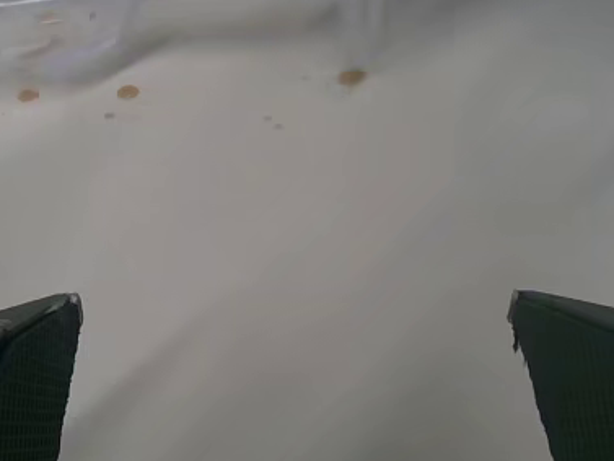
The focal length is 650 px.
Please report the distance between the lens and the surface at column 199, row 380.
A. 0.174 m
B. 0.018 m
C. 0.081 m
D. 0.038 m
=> A
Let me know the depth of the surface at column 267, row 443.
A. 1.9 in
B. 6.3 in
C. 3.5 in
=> B
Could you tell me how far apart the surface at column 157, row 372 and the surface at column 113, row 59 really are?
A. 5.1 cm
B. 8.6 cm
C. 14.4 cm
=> C
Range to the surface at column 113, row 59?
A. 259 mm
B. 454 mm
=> A
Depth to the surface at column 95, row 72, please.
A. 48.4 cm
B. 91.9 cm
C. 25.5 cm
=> C
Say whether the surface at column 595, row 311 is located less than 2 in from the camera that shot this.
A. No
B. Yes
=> A
